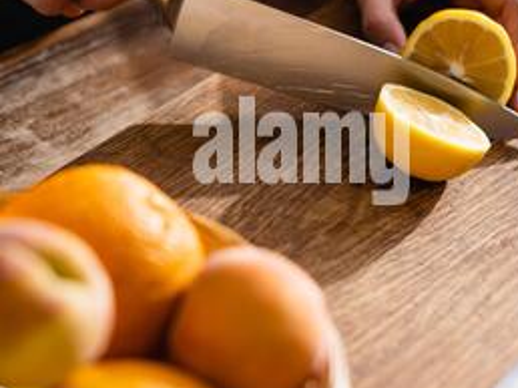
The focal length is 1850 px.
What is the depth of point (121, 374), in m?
0.687
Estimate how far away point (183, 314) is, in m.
0.711
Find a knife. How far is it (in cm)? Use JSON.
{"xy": [304, 55], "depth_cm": 93.9}
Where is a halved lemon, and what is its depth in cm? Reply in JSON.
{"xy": [426, 135], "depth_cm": 89.2}
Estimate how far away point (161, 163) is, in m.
0.918
